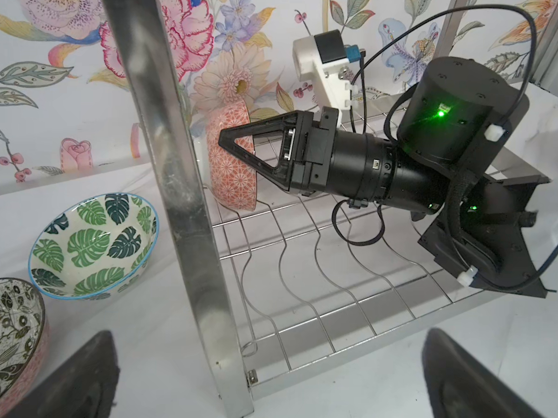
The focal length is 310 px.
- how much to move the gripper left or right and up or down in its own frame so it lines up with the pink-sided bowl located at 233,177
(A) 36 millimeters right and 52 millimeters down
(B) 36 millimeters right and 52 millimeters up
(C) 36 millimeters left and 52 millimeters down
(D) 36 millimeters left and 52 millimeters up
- (C) 36 millimeters left and 52 millimeters down
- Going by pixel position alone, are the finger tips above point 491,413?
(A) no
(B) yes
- (B) yes
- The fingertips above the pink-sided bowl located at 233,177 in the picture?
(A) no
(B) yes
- (A) no
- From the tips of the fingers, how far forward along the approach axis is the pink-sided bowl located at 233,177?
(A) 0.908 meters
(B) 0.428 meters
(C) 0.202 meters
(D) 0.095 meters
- (C) 0.202 meters
